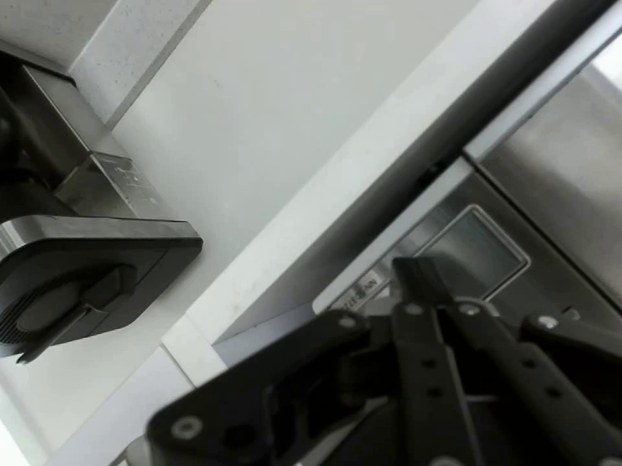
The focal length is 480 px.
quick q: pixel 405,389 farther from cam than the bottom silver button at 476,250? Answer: no
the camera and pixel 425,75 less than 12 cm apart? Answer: no
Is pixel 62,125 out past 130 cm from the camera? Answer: no
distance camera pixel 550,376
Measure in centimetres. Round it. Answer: 9
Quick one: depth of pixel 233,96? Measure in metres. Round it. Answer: 0.61
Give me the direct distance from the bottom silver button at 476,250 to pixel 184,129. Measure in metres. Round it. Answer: 0.53
